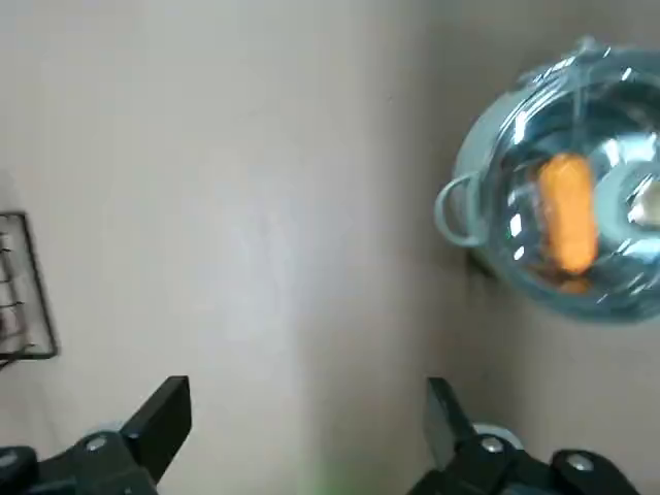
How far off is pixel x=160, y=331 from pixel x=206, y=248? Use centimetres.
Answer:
About 15.8 centimetres, straight-line.
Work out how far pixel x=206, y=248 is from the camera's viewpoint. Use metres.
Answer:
Around 0.569 metres.
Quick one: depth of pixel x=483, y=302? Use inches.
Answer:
That's 21.3 inches.
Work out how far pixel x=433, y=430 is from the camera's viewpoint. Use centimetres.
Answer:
Its depth is about 12.7 centimetres.
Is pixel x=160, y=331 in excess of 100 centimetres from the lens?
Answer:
no
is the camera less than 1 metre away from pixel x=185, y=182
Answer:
yes
